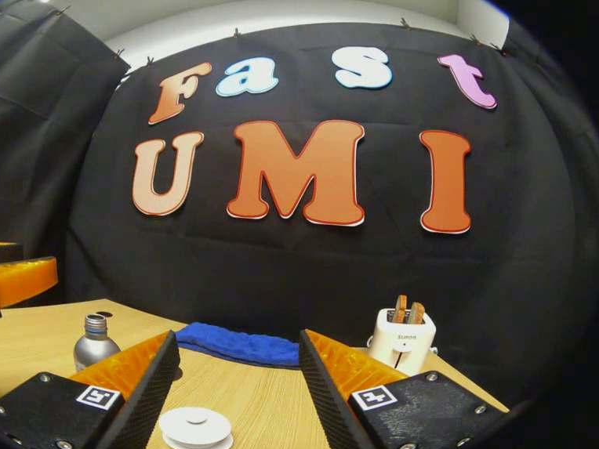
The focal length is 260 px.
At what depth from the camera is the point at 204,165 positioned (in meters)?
0.719

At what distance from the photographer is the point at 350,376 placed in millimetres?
93

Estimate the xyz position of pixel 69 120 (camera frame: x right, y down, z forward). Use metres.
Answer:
(-0.989, -0.562, 0.666)

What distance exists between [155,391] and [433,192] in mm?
662

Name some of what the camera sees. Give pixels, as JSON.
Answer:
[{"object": "white lid", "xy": [196, 429]}]

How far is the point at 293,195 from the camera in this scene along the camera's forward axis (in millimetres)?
650

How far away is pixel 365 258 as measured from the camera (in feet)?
1.993

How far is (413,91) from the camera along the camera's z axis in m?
0.615

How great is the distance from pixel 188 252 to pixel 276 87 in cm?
67.7

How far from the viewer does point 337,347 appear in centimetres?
12.1

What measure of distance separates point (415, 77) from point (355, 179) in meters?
0.490

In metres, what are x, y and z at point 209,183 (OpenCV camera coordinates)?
(-0.267, -0.142, 0.709)

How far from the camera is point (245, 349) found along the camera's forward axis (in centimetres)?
53.9

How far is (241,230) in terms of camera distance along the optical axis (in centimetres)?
67.8

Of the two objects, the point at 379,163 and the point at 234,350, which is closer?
the point at 234,350

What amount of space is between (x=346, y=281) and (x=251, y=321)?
298 millimetres

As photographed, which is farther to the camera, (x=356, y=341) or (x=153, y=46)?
(x=153, y=46)
